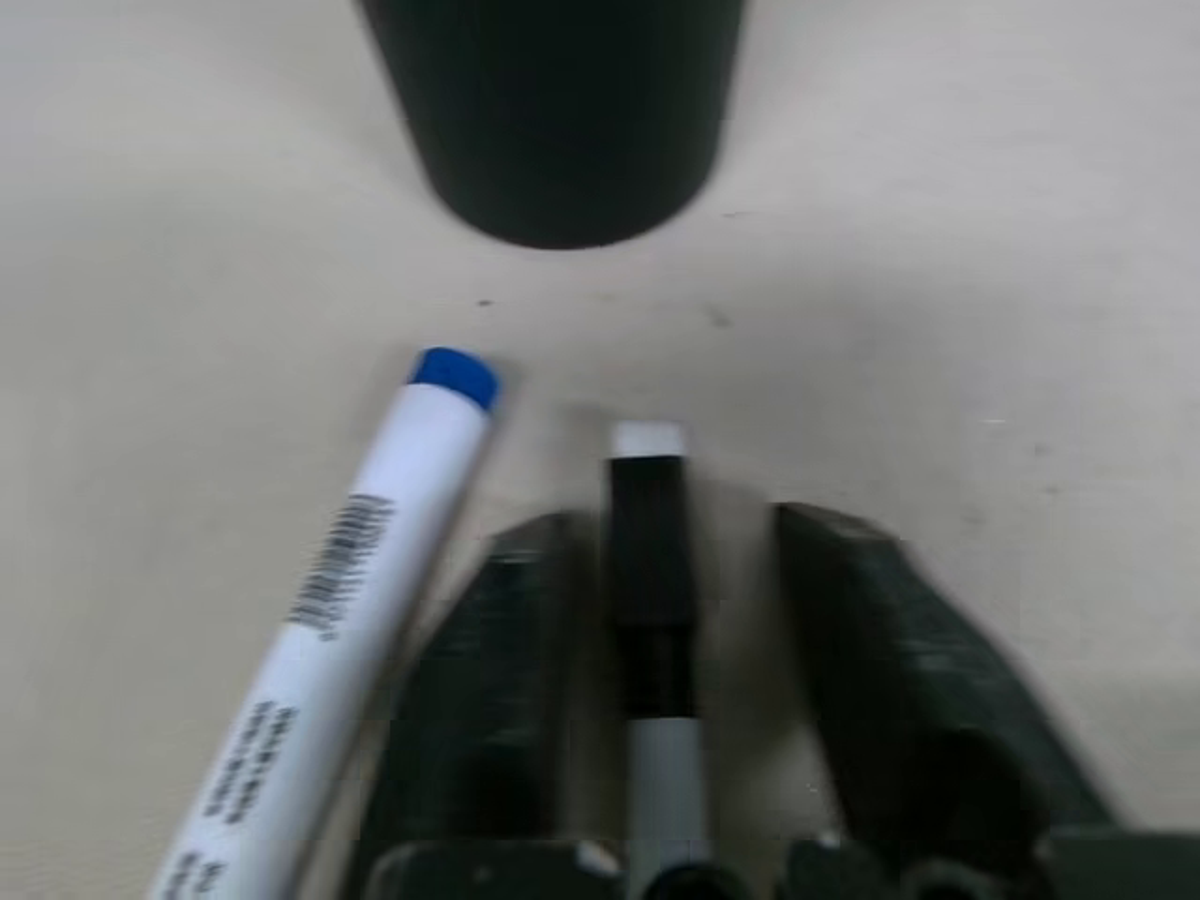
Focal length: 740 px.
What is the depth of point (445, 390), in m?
0.12
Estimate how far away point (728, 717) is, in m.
0.10
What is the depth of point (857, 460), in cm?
12.2
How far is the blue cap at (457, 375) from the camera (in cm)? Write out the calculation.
Real size ≈ 1.4 cm
Opposite edges: (418, 360), (497, 391)
Size in the image = sqrt((497 - 418)^2 + (391 - 360)^2) = 85 px
Distance = focal length * real size / size in the image = 740 * 1.4 / 85 = 12.2 cm
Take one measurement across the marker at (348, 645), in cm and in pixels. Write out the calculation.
Real size ≈ 1.4 cm
Opposite edges: (289, 616), (381, 661)
Size in the image = sqrt((381 - 289)^2 + (661 - 616)^2) = 102 px
